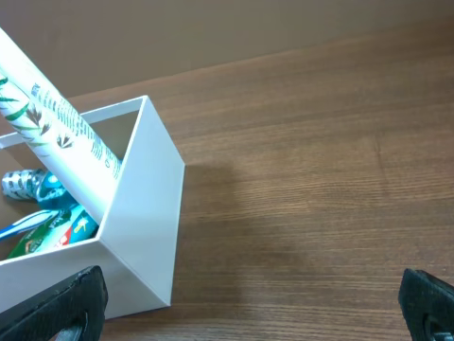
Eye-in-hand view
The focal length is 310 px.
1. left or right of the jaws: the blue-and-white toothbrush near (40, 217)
left
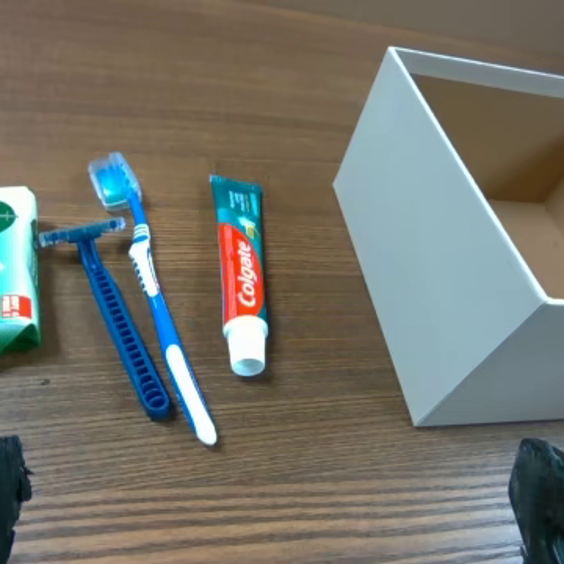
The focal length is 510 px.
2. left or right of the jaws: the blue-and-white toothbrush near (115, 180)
left
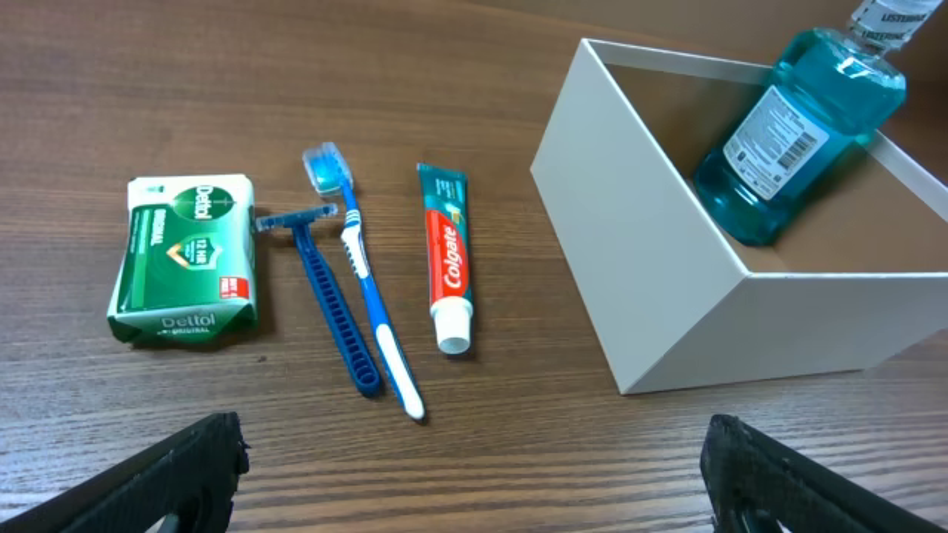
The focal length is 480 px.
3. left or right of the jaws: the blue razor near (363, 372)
left
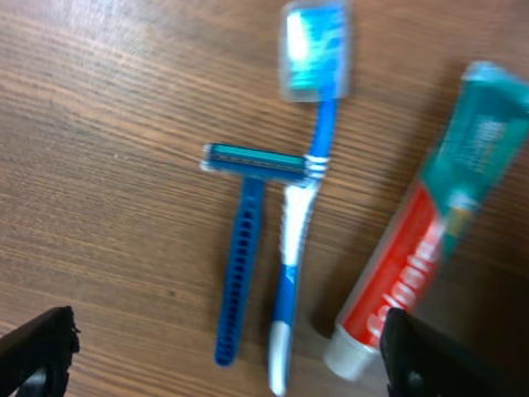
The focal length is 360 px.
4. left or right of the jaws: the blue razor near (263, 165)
right
